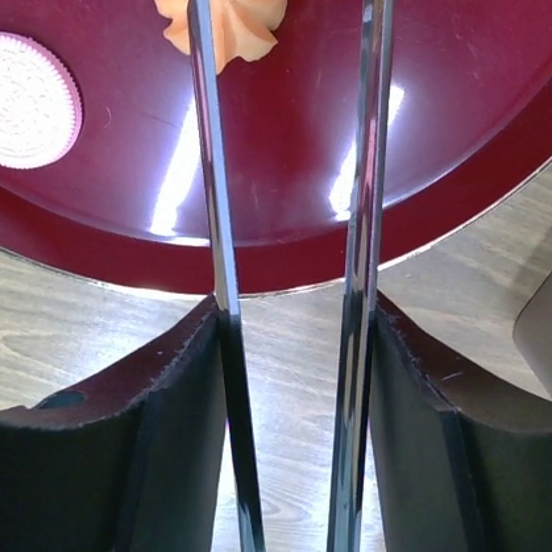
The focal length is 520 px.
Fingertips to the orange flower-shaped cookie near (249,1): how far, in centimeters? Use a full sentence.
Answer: The orange flower-shaped cookie near (249,1) sits 11.2 cm from the gripper's fingertips.
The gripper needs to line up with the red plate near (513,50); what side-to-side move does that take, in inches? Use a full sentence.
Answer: Measured left/right from the fingertips, the red plate near (513,50) sits 3.2 in to the right.
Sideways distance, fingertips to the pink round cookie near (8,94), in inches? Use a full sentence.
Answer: Measured sideways from the fingers, the position of the pink round cookie near (8,94) is 3.9 in to the left.
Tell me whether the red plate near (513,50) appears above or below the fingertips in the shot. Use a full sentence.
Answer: In the shot, the red plate near (513,50) is above the fingertips.
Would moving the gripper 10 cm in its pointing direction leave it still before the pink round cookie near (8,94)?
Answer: No
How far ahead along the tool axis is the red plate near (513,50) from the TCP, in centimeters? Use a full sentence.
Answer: Ignoring sideways offset, the red plate near (513,50) is ahead of the fingertips along the gripper's axis by 10.0 cm.
